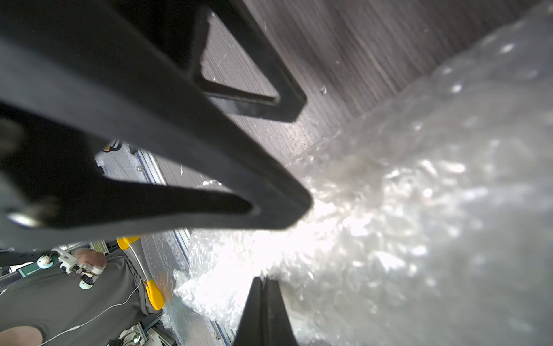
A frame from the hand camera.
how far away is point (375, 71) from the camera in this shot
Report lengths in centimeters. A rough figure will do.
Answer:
Approximately 10 cm.
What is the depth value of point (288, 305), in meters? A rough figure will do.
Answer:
It's about 0.10 m away.
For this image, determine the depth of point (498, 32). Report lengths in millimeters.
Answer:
About 72 mm from the camera.
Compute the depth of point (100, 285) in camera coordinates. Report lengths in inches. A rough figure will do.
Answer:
About 31 in from the camera.
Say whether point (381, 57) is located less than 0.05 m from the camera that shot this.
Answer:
no
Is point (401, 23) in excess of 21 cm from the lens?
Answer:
no
